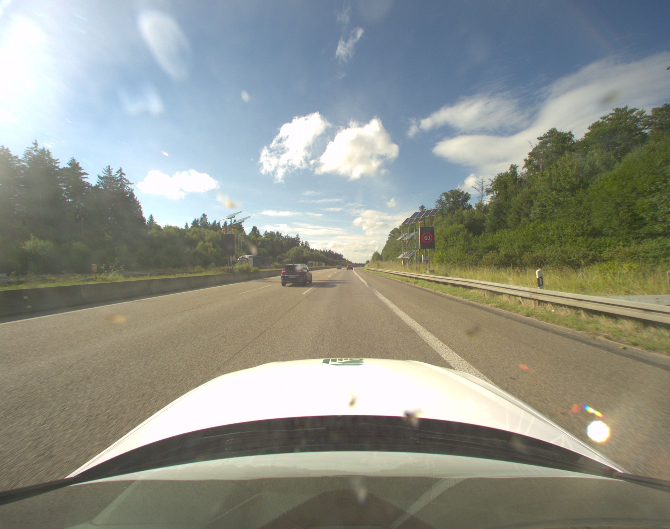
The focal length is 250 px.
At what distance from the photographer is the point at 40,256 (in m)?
36.4

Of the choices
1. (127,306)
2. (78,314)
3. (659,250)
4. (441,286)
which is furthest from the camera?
(659,250)

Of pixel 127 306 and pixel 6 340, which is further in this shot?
pixel 127 306

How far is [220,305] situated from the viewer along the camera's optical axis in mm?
9915

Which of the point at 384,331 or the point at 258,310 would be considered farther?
the point at 258,310

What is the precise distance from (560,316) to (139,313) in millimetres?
12244

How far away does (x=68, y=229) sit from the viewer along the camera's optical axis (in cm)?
6693

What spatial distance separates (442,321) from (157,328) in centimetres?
726

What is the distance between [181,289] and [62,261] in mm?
38993

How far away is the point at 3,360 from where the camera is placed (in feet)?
13.8

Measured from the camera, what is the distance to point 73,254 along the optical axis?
40.0 m

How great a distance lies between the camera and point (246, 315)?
777 centimetres

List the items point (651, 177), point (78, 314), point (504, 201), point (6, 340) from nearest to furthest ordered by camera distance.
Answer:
1. point (6, 340)
2. point (78, 314)
3. point (651, 177)
4. point (504, 201)

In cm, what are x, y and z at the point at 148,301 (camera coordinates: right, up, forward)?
(-845, -168, 1107)

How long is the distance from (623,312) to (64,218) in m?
101

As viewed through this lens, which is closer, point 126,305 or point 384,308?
point 384,308

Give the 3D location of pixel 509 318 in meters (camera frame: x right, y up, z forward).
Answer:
(4.82, -1.55, 7.10)

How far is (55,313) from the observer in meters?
8.53

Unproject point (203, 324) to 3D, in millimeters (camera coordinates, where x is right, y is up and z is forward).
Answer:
(-3593, -1609, 6629)

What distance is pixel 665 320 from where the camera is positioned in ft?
14.2

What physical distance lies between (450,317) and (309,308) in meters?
4.59

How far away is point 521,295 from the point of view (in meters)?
7.90

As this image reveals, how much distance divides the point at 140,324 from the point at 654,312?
1117cm
